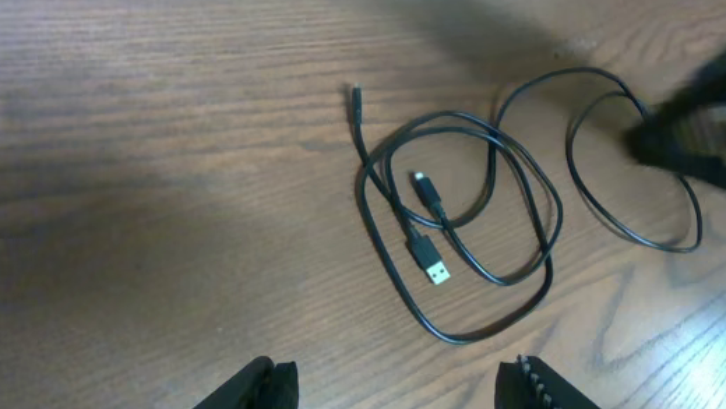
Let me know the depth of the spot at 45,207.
Around 0.245 metres
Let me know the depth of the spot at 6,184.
Around 0.243 metres
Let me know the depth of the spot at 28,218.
Around 0.240 metres
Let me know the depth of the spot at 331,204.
Around 0.304 metres
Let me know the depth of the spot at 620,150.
Around 0.444 metres
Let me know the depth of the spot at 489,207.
Around 0.351 metres
